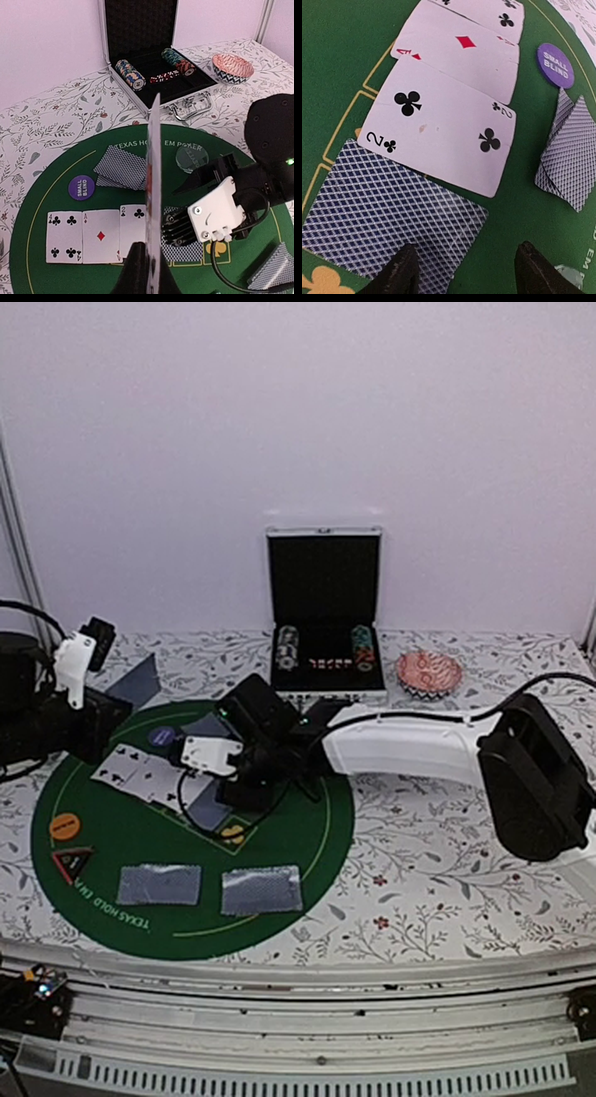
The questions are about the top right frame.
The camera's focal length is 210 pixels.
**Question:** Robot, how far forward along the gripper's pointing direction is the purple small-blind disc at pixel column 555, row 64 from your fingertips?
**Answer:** That'd be 11.9cm.

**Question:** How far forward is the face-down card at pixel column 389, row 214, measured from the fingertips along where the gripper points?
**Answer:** 1.3cm or so.

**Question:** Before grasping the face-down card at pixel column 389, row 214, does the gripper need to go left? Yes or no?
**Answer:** yes

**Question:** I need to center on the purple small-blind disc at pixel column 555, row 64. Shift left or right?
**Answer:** Right for the purple small-blind disc at pixel column 555, row 64.

